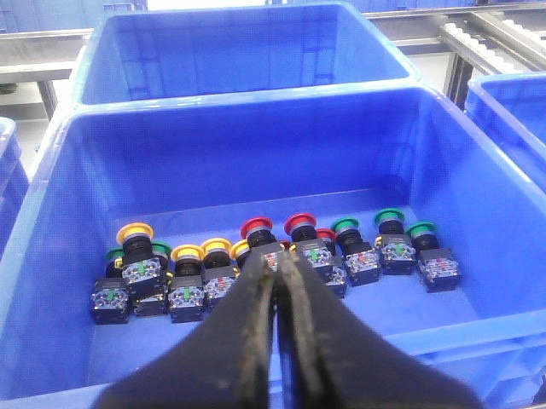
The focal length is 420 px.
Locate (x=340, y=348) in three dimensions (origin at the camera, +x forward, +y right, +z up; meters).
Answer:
(0.067, 0.011, -0.026)

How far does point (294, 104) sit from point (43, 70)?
808 mm

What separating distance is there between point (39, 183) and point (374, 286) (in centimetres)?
35.2

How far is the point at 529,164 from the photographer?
421 mm

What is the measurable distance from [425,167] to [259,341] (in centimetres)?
48.4

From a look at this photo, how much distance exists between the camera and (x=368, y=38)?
642mm

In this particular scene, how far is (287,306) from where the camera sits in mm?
94

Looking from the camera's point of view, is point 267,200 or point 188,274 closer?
point 188,274

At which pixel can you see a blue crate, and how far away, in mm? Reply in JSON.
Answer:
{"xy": [77, 255], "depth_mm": 409}

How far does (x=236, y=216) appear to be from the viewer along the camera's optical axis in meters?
0.554

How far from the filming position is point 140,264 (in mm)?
420

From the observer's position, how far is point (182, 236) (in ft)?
1.728

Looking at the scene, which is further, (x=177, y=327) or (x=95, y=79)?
(x=95, y=79)

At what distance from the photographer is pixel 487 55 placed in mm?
1003

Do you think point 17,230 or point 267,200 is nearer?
point 17,230

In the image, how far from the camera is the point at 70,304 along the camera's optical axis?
0.376 metres

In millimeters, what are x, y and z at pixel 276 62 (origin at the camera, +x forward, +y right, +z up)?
(784, 6, 230)

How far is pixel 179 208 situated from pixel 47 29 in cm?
111.3
